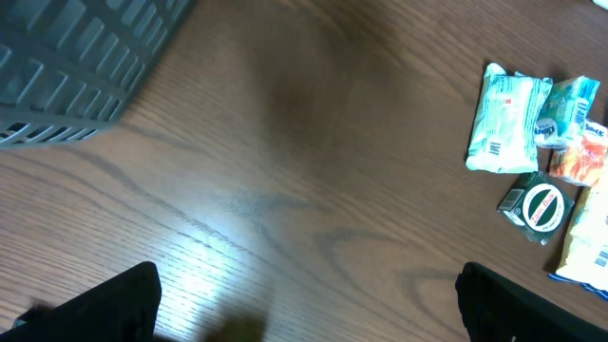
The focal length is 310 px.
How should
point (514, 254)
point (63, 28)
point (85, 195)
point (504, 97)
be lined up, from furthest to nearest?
point (514, 254) > point (504, 97) > point (85, 195) > point (63, 28)

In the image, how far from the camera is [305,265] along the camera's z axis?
340 mm

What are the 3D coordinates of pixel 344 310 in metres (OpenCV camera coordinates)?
(0.043, 0.157, 0.347)

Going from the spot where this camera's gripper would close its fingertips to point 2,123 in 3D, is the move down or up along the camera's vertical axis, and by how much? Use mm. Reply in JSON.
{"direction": "up", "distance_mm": 58}

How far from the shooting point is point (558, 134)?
0.334 meters

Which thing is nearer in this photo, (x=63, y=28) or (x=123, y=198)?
(x=63, y=28)

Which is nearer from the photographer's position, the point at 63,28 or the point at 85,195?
the point at 63,28

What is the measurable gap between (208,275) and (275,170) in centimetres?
13.2

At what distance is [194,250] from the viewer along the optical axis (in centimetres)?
32.2

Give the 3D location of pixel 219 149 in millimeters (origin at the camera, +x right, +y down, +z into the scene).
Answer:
(-91, -23, 324)

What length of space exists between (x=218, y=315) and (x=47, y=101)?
0.253m

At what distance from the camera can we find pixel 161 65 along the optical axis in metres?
0.314

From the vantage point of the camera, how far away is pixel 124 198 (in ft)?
1.021

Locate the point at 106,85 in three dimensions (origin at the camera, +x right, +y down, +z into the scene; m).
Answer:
(-0.150, -0.064, 0.230)

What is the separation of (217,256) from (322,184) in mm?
136

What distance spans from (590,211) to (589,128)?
99 mm

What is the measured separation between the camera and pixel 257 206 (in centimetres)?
33.1

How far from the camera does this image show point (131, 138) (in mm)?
311

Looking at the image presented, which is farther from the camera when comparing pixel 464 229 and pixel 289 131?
pixel 464 229

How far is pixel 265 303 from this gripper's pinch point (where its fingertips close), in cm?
26.7

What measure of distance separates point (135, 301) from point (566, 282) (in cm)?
49.7

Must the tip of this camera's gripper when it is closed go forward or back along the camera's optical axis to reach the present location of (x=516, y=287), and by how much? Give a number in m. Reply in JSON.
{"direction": "back", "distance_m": 0.021}

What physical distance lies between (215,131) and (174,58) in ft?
0.279

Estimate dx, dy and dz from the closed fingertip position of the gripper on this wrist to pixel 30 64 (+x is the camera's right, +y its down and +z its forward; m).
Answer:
(-0.133, -0.086, 0.054)

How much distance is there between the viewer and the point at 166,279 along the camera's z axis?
319 mm

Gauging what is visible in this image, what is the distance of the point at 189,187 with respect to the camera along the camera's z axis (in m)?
0.320

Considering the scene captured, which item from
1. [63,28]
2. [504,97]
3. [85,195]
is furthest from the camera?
[504,97]
